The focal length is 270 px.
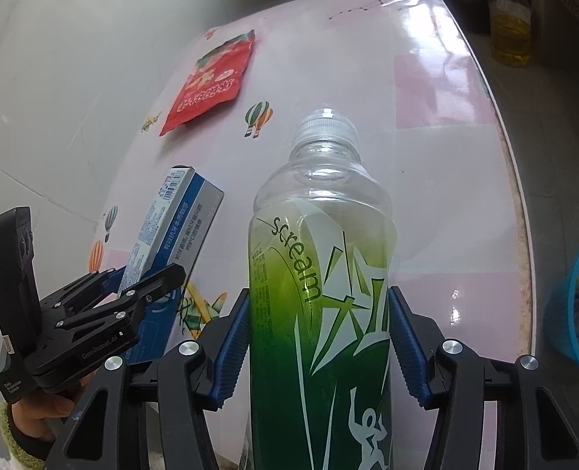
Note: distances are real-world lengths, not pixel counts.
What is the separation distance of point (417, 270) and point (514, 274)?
5.3 centimetres

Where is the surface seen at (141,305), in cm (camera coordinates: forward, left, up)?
(15.1, 9.4, -4.4)

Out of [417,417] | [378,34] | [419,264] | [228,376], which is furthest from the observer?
[378,34]

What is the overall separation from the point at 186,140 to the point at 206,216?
6.17 inches

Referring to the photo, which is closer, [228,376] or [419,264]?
[228,376]

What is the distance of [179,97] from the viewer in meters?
0.371

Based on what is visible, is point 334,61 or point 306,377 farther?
point 334,61

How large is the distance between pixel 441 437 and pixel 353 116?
20.7 cm

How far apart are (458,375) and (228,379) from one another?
0.072 meters

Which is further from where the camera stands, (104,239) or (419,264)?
(104,239)

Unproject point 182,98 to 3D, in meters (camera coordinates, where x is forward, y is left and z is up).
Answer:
(0.365, 0.171, 0.208)

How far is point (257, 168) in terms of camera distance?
226 millimetres

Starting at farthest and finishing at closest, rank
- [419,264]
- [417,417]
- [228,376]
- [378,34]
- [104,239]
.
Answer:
[104,239] > [378,34] > [419,264] > [417,417] > [228,376]

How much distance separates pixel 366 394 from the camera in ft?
0.287

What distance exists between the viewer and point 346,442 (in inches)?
3.11

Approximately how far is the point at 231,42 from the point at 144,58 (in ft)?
0.847

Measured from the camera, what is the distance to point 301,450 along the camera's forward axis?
79mm

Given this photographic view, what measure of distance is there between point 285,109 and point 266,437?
25.1 centimetres

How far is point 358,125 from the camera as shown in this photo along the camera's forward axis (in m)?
0.190

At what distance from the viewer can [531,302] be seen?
0.303 ft

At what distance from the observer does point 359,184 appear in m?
0.117

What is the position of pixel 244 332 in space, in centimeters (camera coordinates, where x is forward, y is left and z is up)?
(10.6, 1.9, -4.0)

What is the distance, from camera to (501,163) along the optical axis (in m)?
0.124
